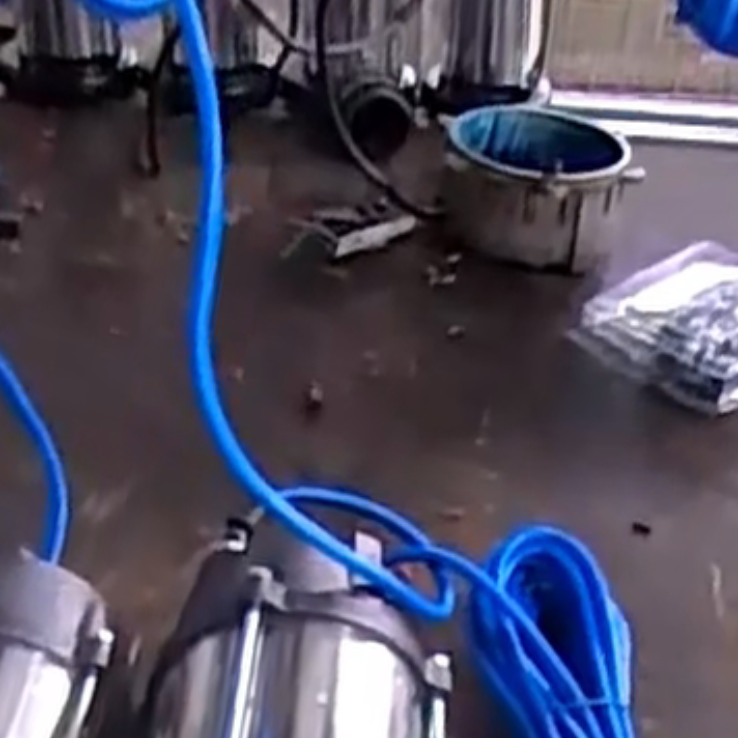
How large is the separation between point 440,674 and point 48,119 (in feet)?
2.828

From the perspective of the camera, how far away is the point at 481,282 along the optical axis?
1.133 meters

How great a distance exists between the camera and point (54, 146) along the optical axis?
1338mm

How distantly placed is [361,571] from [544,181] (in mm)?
520

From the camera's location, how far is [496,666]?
2.424ft

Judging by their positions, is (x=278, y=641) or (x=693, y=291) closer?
(x=278, y=641)

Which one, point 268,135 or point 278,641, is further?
point 268,135

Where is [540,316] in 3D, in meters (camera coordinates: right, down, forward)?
(0.124, -0.038, 1.082)

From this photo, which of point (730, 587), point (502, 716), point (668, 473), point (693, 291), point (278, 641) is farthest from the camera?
point (693, 291)

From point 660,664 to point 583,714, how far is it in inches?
4.64

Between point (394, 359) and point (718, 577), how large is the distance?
0.963ft

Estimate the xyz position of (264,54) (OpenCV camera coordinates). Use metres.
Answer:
(-0.086, -0.267, 1.345)

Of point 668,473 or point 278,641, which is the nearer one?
point 278,641

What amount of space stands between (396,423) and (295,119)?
19.21 inches

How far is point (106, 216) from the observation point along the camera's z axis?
122.9cm

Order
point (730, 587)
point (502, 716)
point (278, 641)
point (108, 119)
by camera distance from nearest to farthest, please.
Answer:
1. point (278, 641)
2. point (502, 716)
3. point (730, 587)
4. point (108, 119)

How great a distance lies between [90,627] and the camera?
66.1 cm

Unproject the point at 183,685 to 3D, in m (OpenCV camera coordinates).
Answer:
(-0.080, 0.137, 0.652)

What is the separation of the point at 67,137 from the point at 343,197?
1.051 ft

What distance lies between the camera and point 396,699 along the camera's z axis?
2.103 feet

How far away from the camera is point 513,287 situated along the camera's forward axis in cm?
113.0

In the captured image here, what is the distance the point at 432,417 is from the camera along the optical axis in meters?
1.005

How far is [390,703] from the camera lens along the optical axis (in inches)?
25.08
